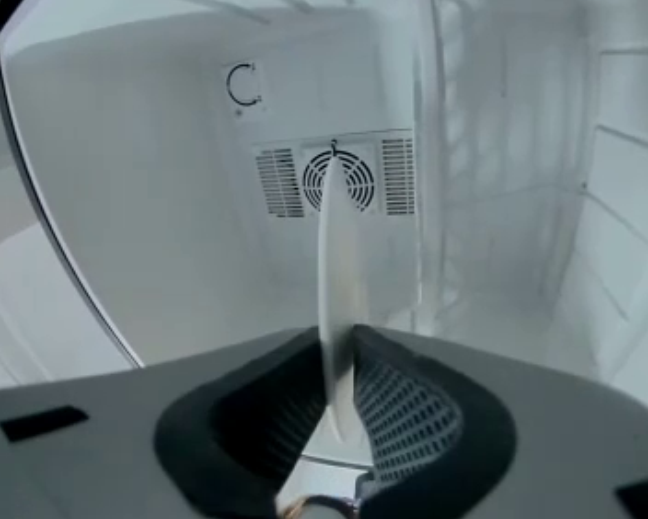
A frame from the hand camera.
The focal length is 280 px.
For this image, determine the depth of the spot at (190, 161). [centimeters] 25.6 centimeters
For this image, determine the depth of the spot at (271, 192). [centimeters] 32.6 centimeters
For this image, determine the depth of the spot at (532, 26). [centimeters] 14.8 centimeters
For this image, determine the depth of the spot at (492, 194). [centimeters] 26.1 centimeters
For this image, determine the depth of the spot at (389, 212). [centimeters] 30.3 centimeters
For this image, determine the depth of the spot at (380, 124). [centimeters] 24.8 centimeters
